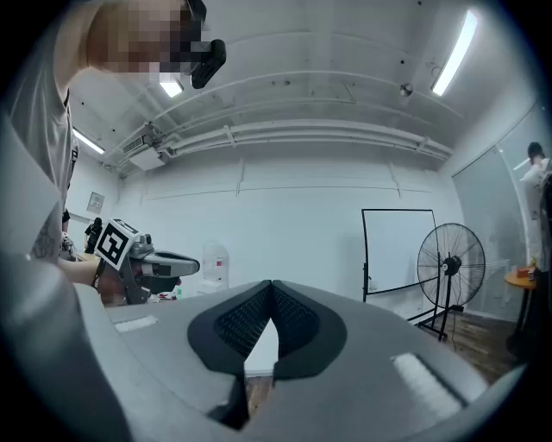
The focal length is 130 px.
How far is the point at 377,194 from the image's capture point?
1.548m

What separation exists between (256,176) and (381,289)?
6.971 ft

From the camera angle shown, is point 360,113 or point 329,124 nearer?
point 329,124

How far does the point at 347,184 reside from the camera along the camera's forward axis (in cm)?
166.1

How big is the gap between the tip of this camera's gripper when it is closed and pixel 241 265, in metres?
1.646

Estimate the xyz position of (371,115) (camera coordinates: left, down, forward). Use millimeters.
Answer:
(-1794, -1907, 1701)

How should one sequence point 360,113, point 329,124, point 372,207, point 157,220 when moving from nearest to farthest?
point 329,124 → point 372,207 → point 360,113 → point 157,220

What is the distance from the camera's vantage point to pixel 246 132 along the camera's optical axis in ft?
5.288

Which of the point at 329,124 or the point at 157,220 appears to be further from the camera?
the point at 157,220

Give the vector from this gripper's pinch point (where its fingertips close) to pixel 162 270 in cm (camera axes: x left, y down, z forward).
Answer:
(18.5, 3.7, 6.8)

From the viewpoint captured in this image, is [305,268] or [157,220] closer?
[305,268]

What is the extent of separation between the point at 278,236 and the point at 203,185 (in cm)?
153.7

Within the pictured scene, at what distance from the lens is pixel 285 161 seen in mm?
1930

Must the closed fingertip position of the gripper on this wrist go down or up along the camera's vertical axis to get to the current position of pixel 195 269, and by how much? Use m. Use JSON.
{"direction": "down", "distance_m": 0.045}

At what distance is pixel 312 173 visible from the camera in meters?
1.796

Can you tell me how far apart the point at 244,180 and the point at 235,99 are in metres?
1.433

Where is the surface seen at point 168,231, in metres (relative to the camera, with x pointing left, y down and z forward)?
(1.871, 0.242, 1.930)

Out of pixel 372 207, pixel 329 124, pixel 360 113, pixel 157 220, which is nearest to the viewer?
pixel 329 124

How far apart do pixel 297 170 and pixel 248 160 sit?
839mm

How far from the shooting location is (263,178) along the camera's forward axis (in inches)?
74.71

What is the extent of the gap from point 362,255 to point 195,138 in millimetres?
2774

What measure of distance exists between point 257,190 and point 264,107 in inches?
47.76

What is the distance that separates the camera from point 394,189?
1.518 metres

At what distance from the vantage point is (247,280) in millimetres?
1540

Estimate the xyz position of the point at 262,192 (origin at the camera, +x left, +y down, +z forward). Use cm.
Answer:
(16.8, -35.7, 182.1)

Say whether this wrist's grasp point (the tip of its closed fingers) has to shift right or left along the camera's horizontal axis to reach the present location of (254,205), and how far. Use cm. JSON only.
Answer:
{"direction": "left", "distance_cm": 26.5}

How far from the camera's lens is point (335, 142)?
1.910 metres
